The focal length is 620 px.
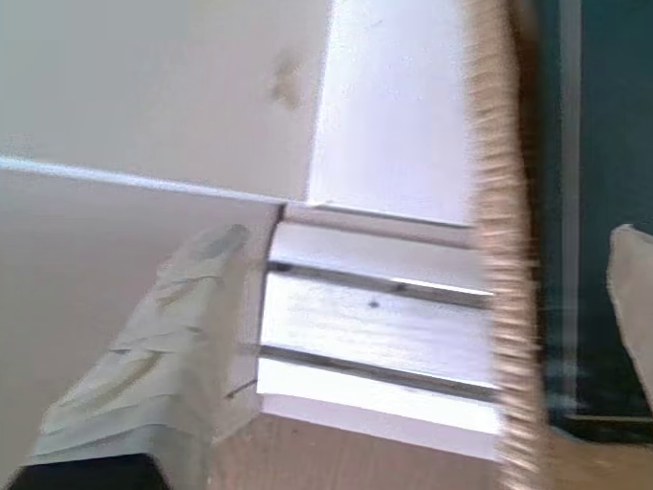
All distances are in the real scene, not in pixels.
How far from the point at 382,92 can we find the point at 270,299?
9.9 cm

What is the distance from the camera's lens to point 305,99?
241 mm

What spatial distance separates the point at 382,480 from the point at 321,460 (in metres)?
0.041

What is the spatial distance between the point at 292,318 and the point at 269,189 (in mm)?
62

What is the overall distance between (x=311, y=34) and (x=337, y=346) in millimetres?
125

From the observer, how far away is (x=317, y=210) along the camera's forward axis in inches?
10.55

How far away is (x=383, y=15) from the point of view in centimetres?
25.4

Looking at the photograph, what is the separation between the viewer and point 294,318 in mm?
268

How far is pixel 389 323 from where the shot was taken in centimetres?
25.7

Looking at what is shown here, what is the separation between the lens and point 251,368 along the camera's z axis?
27.1 centimetres

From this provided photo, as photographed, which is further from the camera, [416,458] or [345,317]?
[416,458]

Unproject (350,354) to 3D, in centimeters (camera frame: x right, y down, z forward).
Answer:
(1.0, 4.7, 26.3)

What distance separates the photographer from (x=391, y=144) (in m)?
0.257

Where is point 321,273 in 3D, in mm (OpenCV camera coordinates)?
(-2, 12, 265)

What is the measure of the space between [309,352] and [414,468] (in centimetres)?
15.5

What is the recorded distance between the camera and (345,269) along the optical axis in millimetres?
262

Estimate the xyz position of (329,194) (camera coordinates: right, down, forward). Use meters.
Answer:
(0.001, -0.021, 0.261)

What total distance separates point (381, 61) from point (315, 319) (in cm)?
11.0

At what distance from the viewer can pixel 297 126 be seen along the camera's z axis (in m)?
0.242
